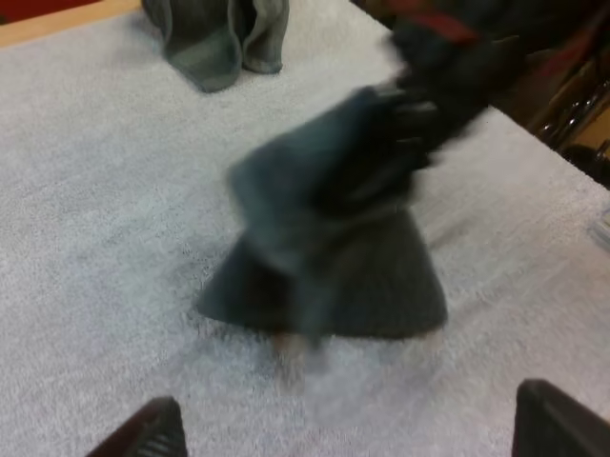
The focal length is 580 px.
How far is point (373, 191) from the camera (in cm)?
31.8
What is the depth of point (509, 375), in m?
0.467
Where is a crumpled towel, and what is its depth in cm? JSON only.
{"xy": [214, 39], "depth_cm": 61.4}
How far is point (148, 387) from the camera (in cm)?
39.6
